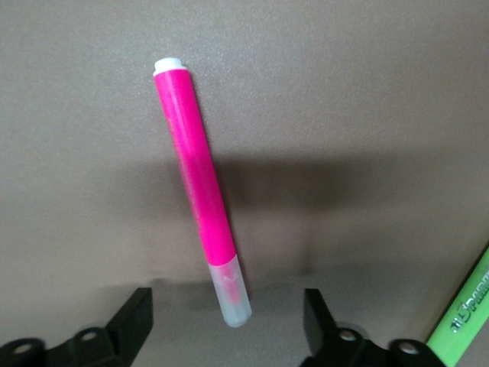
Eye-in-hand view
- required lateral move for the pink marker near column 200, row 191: Left
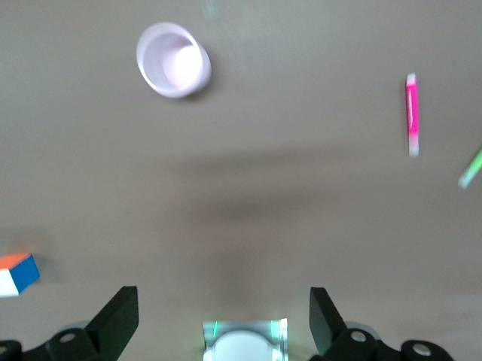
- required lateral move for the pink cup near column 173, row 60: Left
